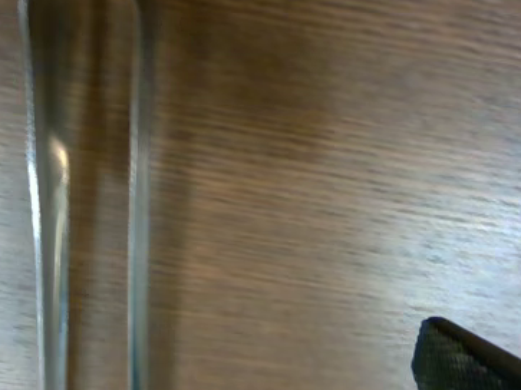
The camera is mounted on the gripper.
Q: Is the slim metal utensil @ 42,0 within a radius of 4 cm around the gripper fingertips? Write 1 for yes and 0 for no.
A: 0
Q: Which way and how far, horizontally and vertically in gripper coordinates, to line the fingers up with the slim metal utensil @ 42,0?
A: 3.2 cm left and 6.3 cm up
